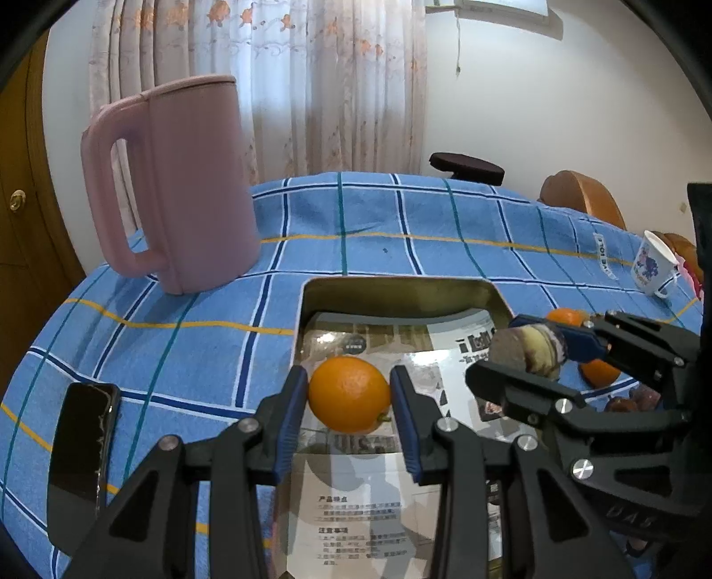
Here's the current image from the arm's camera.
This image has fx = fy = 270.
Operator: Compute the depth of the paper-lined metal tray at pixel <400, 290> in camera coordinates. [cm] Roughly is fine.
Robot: The paper-lined metal tray at pixel <400, 290> sits about 20 cm away.
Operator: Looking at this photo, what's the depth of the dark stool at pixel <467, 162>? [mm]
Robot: The dark stool at pixel <467, 162> sits about 1747 mm away.
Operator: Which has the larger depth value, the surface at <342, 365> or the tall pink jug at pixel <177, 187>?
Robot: Probably the tall pink jug at pixel <177, 187>.
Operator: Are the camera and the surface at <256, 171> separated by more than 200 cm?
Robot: nope
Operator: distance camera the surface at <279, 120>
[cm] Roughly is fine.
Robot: 91 cm.
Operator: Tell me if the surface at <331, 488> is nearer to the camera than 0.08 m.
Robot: nope
